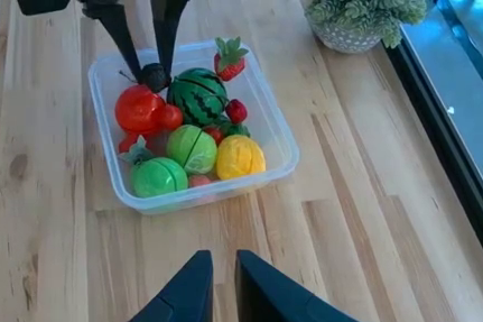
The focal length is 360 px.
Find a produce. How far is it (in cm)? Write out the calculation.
Position in the image: (240, 156)
Endpoints: (218, 160), (261, 150)
Span in the image = sqrt((261 - 218)^2 + (160 - 150)^2) = 44 px
Physical span: about 4.6 cm
Distance = focal length * physical span / span in the image = 360 * 4.6 / 44 = 37.6 cm
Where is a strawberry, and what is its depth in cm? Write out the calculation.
Position in the image: (230, 54)
Endpoints: (214, 59), (243, 59)
Span in the image = 243 - 214 = 29 px
Physical span: about 3.2 cm
Distance = focal length * physical span / span in the image = 360 * 3.2 / 29 = 39.7 cm
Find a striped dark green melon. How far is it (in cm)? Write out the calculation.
Position in the image: (195, 93)
Endpoints: (180, 74), (215, 118)
Span in the image = sqrt((215 - 180)^2 + (118 - 74)^2) = 56 px
Physical span: about 6.0 cm
Distance = focal length * physical span / span in the image = 360 * 6.0 / 56 = 38.6 cm
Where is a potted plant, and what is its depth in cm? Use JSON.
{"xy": [352, 23], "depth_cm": 43.7}
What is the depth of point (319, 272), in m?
0.372
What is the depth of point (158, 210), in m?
0.364
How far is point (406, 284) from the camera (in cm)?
37.3
